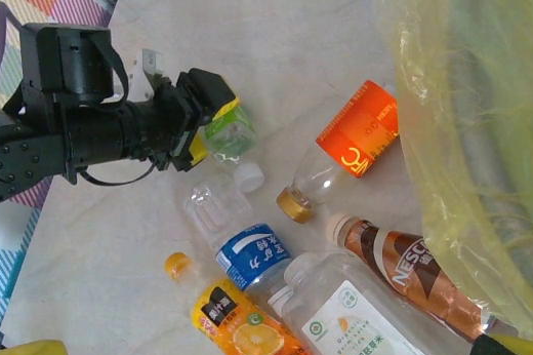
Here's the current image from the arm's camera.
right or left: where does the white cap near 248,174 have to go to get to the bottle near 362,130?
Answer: right
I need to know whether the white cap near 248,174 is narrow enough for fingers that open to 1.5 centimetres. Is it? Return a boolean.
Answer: False
